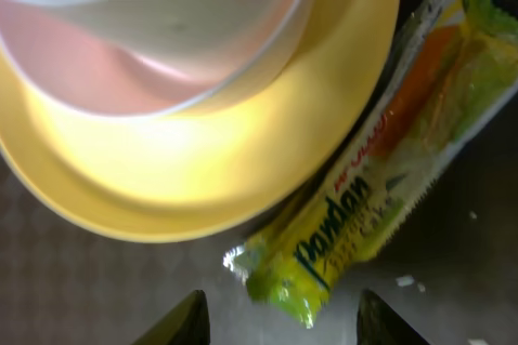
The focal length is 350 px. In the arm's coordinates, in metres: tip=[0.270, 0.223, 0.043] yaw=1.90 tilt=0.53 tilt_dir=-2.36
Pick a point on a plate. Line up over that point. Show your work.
Plate: at (157, 178)
Where the gripper would land: (304, 289)
Error right in the image: about -0.068 m
Error up in the image: about 0.044 m
Image right, in the arm's axes = (cos(yaw), sin(yaw)) = (cos(1.90), sin(1.90)) = (-0.323, 0.946)
Image up, in the arm's axes = (-sin(yaw), cos(yaw)) = (-0.946, -0.323)
Move = error right * image right + error up * image up = -0.068 * (-0.323, 0.946) + 0.044 * (-0.946, -0.323) = (-0.020, -0.079) m
Target = tip + move = (0.270, 0.223) + (-0.020, -0.079) = (0.250, 0.144) m
Length of the move = sqrt((-0.020)^2 + (-0.079)^2) = 0.081 m
Lined up already (within 0.02 m)? 0.081 >= 0.02, so no
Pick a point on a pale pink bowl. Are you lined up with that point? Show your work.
Pale pink bowl: at (44, 44)
Where the gripper would land: (304, 289)
Error right in the image: about -0.087 m
Error up in the image: about 0.089 m
Image right, in the arm's axes = (cos(yaw), sin(yaw)) = (cos(1.90), sin(1.90)) = (-0.323, 0.946)
Image up, in the arm's axes = (-sin(yaw), cos(yaw)) = (-0.946, -0.323)
Move = error right * image right + error up * image up = -0.087 * (-0.323, 0.946) + 0.089 * (-0.946, -0.323) = (-0.056, -0.111) m
Target = tip + move = (0.270, 0.223) + (-0.056, -0.111) = (0.214, 0.112) m
Length of the move = sqrt((-0.056)^2 + (-0.111)^2) = 0.124 m
Lined up (within 0.02 m)? 0.124 >= 0.02, so no
